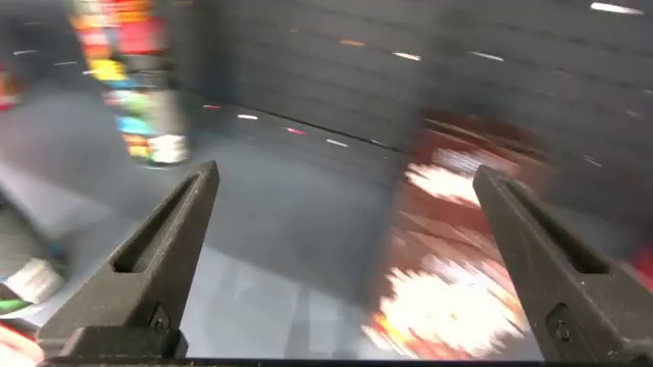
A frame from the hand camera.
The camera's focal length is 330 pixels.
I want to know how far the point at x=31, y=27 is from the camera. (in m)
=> 0.455 m.
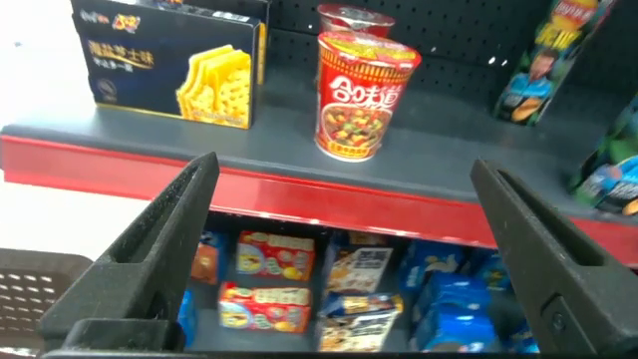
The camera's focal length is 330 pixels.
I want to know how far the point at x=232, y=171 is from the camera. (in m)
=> 0.288 m.
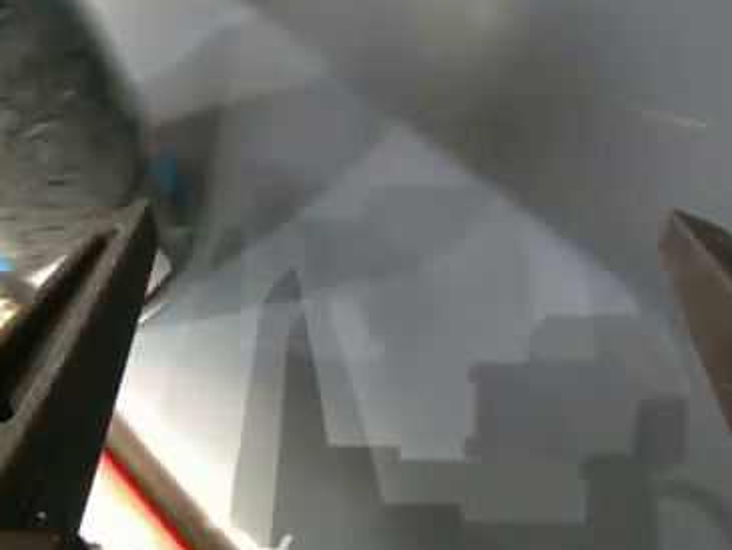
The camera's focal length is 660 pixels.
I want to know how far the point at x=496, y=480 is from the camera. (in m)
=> 0.179 m.
